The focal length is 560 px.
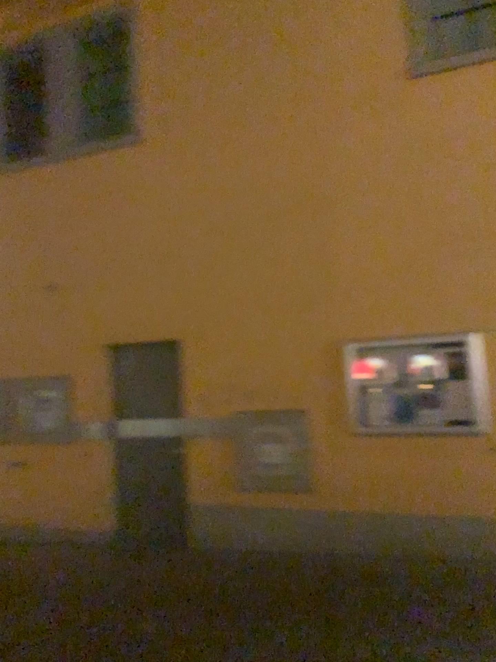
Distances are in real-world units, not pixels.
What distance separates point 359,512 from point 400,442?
71 centimetres

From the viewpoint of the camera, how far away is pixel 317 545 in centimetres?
486

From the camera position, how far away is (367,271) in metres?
4.85

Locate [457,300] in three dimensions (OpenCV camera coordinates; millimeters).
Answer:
(1728, -195, 4594)

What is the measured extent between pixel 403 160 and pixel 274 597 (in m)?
3.65

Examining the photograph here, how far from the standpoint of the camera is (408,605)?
3.69m

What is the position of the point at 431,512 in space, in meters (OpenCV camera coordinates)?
(1.50, 1.52, 4.53)

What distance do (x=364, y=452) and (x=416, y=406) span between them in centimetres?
59

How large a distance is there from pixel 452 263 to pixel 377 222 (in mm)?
721

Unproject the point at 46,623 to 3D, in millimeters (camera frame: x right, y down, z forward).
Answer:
(-1383, 2064, 3859)

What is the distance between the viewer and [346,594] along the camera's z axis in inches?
155

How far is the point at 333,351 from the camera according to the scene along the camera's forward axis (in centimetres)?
491

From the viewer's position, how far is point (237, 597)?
4.07m

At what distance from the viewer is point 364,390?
4781 millimetres

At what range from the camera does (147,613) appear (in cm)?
393

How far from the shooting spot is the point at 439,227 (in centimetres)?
466
